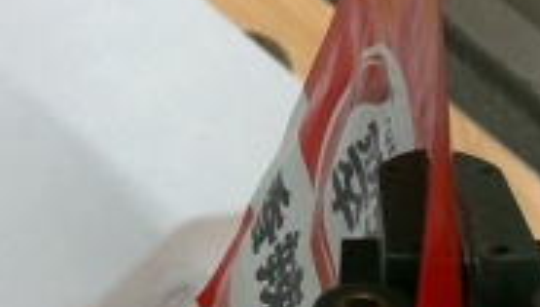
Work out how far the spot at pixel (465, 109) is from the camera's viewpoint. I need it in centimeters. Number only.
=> 127.9
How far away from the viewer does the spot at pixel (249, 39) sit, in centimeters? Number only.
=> 38.8
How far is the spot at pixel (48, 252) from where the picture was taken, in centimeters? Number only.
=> 29.3
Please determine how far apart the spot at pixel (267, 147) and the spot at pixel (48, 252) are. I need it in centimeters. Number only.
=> 12.0
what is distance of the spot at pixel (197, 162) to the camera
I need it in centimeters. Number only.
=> 33.6
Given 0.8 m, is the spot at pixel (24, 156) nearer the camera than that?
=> Yes
